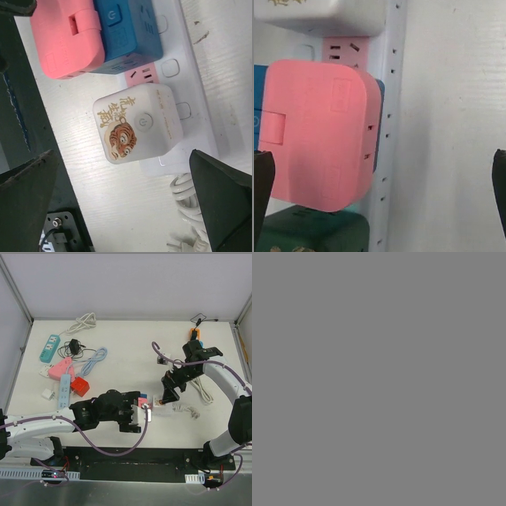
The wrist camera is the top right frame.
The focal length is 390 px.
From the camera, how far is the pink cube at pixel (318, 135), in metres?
Approx. 0.169 m
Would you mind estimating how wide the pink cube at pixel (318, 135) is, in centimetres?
Approx. 5.5 cm
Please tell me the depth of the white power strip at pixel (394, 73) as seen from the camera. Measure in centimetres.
Approx. 25.2 cm
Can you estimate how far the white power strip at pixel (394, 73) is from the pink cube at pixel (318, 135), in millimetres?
Approx. 97 mm
